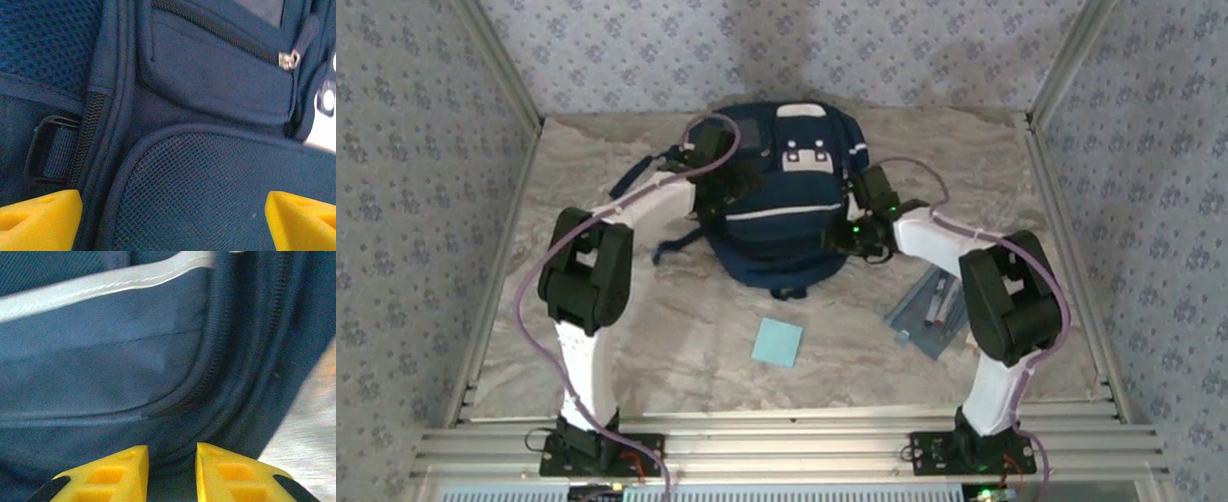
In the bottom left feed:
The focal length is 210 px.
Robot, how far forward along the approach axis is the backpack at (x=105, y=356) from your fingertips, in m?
Roughly 0.010m ahead of the tips.

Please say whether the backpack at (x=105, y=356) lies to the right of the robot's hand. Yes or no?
no

